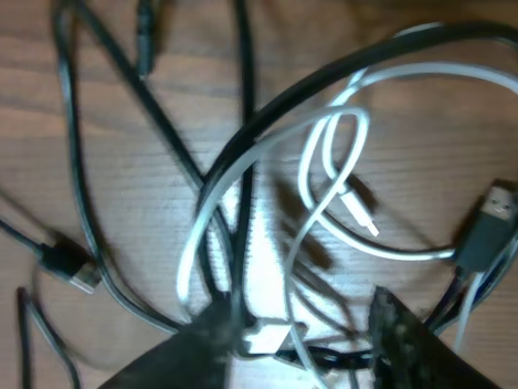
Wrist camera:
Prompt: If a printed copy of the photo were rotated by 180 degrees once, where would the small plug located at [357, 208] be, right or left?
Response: left

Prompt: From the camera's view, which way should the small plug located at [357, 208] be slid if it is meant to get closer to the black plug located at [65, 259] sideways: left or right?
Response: left

